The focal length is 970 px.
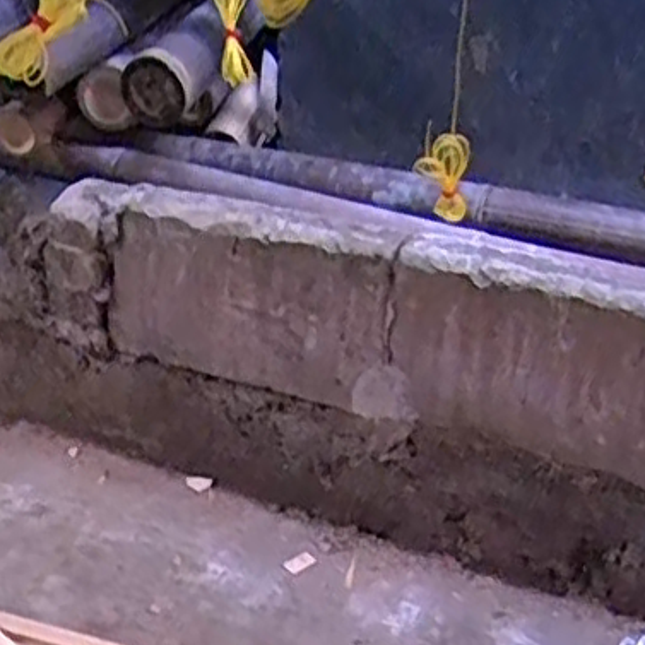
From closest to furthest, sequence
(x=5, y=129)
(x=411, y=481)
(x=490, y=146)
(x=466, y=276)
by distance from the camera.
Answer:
(x=466, y=276)
(x=411, y=481)
(x=5, y=129)
(x=490, y=146)

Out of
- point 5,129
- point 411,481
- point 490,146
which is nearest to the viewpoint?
point 411,481

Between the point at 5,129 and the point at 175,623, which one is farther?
the point at 5,129

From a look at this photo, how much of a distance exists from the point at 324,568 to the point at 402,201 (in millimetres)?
432

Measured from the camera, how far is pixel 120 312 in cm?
113.0

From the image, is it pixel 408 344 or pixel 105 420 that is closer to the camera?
pixel 408 344

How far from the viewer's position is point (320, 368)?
105.4 cm

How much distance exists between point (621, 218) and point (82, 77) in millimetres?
656

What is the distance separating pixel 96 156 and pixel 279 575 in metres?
0.551

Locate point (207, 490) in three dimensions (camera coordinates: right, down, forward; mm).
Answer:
(-136, 199, 1146)

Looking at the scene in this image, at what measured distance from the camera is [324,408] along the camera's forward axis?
3.506 feet

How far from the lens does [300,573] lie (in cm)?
104.3

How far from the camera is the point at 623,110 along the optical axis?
1062 mm

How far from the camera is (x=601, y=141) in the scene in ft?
3.816

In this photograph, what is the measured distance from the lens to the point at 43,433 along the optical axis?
4.084ft

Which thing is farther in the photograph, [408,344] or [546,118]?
[546,118]

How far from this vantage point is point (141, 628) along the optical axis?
95.6 cm

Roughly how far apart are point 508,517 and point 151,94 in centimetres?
61.0

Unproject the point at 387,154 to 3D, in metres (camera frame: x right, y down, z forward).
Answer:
(0.097, -0.250, 1.454)

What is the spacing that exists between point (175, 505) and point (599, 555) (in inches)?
18.60

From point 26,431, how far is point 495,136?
0.724 metres

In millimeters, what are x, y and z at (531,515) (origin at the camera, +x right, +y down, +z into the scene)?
(218, 202, 1025)

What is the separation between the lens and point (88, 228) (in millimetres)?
1076
